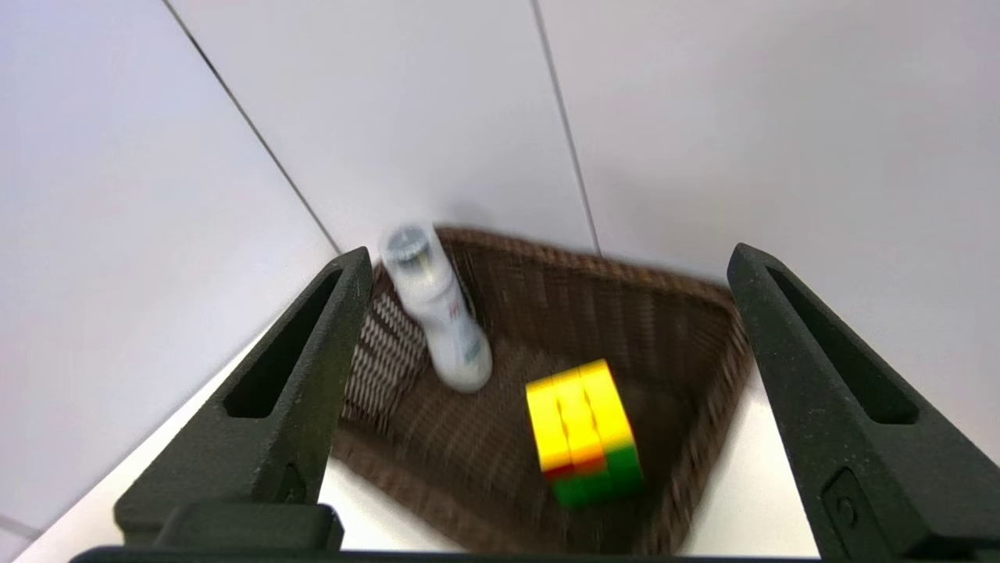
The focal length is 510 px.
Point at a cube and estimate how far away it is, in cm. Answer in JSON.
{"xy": [586, 430], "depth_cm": 29.5}
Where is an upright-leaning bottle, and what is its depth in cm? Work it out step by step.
Pixel: (441, 313)
Opposite edges: (413, 319), (464, 295)
Apparent size = sqrt((464 - 413)^2 + (319 - 295)^2) = 56 px
Physical size: about 4.2 cm
Distance = focal length * physical size / apparent size = 510 * 4.2 / 56 = 38.2 cm
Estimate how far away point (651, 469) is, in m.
0.332
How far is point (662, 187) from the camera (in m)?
0.293
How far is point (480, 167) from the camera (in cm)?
37.9
